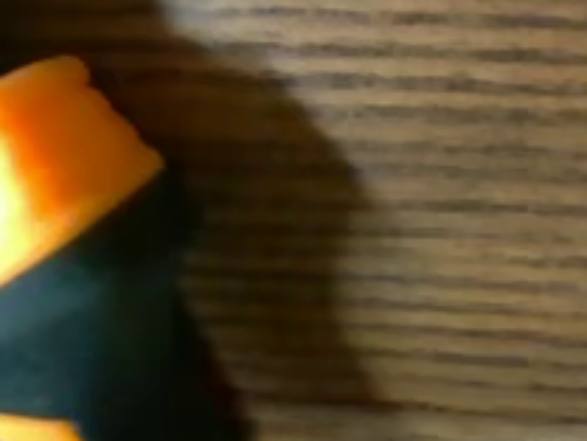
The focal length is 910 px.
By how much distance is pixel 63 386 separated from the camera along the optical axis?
0.234 feet

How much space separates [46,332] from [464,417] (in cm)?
3.8

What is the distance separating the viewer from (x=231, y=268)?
3.36 inches

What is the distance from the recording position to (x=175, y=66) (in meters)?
0.080

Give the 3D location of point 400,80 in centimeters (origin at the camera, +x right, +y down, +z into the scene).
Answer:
(0.9, -1.1, 7.5)

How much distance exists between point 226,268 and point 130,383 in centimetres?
1.5

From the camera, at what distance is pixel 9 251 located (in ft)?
0.221

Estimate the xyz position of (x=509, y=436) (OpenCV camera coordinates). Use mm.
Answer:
(20, 21, 84)

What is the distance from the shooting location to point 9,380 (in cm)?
7.1

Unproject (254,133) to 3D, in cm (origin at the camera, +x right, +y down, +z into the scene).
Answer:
(-0.3, -0.7, 8.0)

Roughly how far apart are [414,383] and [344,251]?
15 millimetres

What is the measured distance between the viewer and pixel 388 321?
3.27 inches

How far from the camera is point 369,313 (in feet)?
0.273

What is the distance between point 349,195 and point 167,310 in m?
0.018

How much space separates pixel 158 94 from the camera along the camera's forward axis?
0.266 ft

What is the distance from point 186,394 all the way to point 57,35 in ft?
0.102

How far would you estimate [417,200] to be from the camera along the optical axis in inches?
3.08

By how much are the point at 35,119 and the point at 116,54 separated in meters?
0.014
